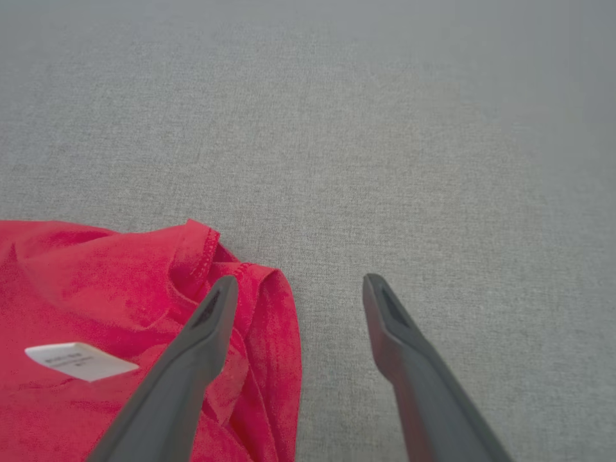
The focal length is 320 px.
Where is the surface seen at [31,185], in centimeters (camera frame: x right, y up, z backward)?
(-18.3, 3.0, -20.1)

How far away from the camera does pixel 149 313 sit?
14.0 cm

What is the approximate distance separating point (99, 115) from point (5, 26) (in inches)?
8.49

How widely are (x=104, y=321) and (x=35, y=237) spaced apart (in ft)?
0.21

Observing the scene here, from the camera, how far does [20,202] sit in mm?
195

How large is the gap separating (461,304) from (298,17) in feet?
0.89

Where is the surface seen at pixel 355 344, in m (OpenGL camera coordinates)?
(0.024, -0.058, -0.157)

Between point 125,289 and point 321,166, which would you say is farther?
point 321,166

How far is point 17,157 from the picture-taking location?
215 mm

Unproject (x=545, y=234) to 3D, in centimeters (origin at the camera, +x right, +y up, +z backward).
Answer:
(13.7, -0.2, -18.5)

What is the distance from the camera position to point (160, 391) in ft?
0.20

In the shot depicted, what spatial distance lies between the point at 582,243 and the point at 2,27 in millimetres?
530

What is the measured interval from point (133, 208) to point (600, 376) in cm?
26.9

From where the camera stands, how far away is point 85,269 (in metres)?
0.14

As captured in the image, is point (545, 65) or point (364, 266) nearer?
point (364, 266)

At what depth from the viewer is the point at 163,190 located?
0.20 m

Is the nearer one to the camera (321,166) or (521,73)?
(321,166)

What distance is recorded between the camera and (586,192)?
7.83 inches

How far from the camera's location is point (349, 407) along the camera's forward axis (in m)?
0.15

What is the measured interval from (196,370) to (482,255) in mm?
165

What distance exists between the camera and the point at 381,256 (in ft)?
0.58

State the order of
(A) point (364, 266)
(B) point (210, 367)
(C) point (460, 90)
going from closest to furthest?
(B) point (210, 367)
(A) point (364, 266)
(C) point (460, 90)

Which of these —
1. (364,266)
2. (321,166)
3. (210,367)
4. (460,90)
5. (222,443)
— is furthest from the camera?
(460,90)
